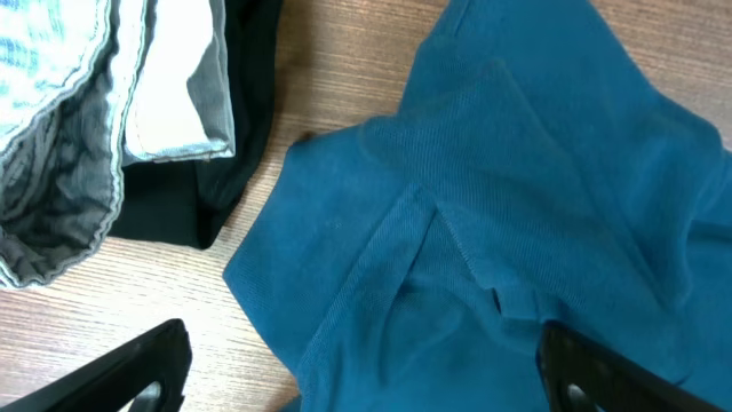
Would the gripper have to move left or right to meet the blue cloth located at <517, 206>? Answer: right
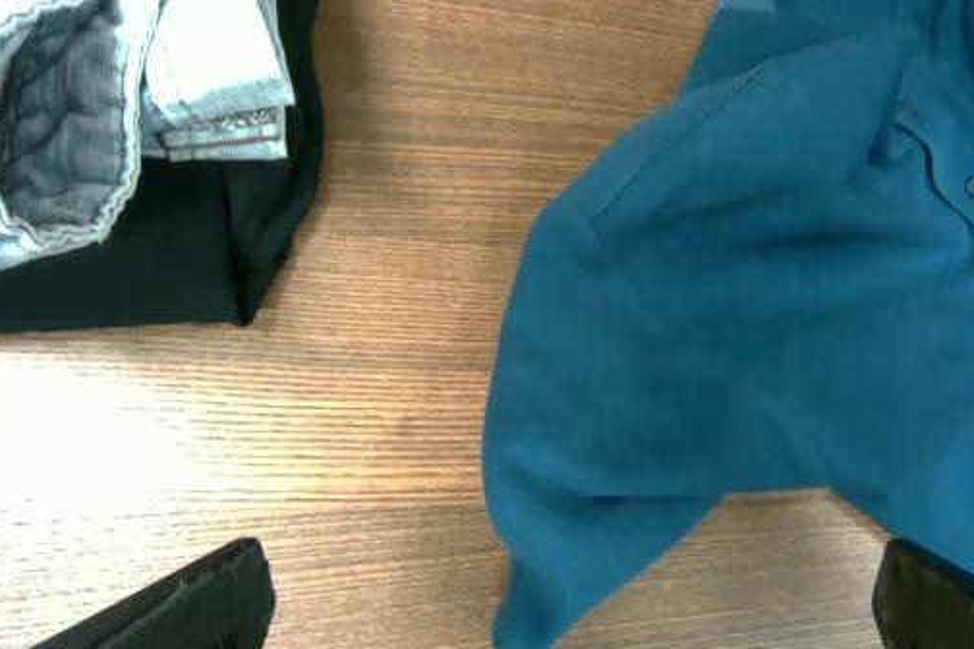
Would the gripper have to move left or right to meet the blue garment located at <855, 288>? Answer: right
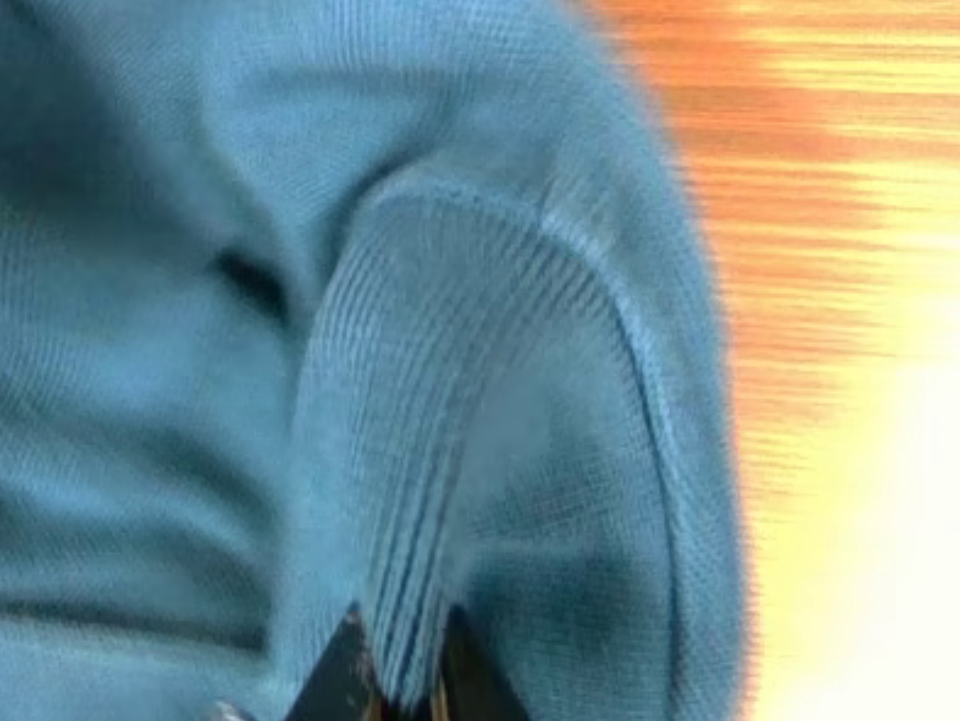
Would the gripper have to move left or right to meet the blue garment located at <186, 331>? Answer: left
